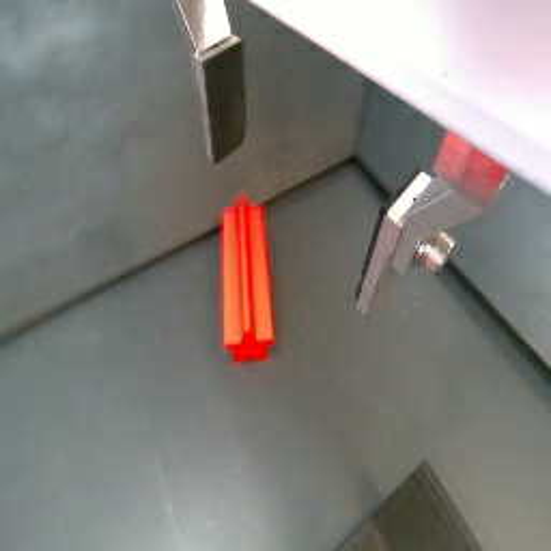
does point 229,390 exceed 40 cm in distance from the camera No
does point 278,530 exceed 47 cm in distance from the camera No
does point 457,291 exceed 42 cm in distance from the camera No
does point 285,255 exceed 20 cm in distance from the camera Yes
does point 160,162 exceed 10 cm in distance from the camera Yes
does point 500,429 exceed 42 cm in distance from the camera No
